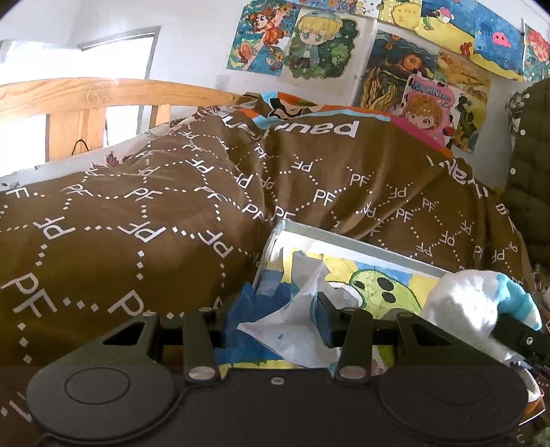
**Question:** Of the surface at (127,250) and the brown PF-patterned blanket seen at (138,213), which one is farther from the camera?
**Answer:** the brown PF-patterned blanket seen at (138,213)

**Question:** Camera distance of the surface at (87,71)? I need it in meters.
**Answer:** about 1.121 m

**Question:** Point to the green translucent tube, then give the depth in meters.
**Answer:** no green translucent tube in view

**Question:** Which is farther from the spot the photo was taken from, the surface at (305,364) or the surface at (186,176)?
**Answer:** the surface at (186,176)

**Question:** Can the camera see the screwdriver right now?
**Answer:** nope

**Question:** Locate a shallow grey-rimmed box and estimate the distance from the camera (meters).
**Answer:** (343,240), 0.322 m

